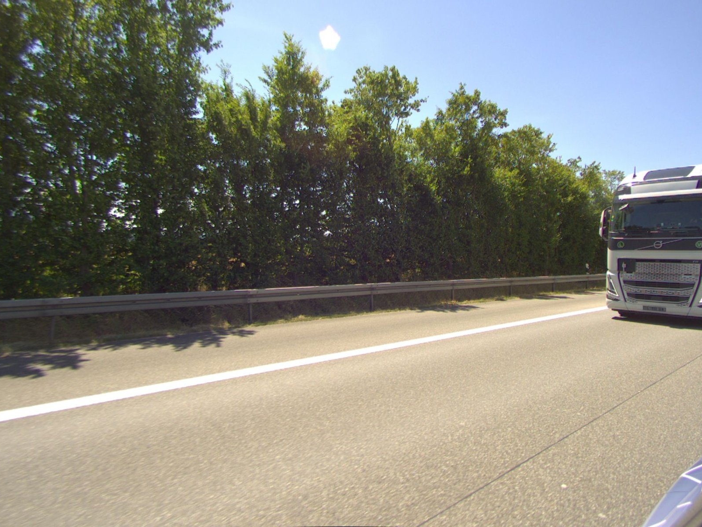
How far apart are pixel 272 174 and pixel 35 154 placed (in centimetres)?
640

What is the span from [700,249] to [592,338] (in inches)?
173

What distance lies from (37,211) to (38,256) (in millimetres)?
1743

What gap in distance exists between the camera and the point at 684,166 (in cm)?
1089

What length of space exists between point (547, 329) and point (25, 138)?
12.1 m

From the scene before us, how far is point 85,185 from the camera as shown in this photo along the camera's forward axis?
1063cm

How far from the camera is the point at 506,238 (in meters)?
22.8

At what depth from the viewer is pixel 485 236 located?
21447 millimetres

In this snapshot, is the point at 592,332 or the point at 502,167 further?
the point at 502,167

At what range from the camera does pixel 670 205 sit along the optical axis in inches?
476

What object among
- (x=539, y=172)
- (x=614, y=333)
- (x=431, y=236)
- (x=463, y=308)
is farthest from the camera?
(x=539, y=172)

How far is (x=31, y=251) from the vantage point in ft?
38.3

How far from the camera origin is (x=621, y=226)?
11551 millimetres

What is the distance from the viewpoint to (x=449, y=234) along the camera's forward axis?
19.4m

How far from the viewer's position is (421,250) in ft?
61.1

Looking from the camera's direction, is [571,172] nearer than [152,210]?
No

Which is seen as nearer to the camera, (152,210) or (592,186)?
(152,210)

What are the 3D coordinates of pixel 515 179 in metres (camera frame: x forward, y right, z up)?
(22.80, 8.62, 4.22)

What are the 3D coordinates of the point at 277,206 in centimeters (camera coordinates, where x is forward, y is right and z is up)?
(1351, -228, 171)

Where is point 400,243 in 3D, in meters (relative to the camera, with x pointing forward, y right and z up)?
(17.52, 1.99, 0.76)

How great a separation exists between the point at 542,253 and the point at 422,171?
1170 centimetres

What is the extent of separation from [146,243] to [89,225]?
62.8 inches

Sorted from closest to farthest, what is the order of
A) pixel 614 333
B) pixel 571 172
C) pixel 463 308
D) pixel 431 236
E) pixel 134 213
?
1. pixel 614 333
2. pixel 134 213
3. pixel 463 308
4. pixel 431 236
5. pixel 571 172
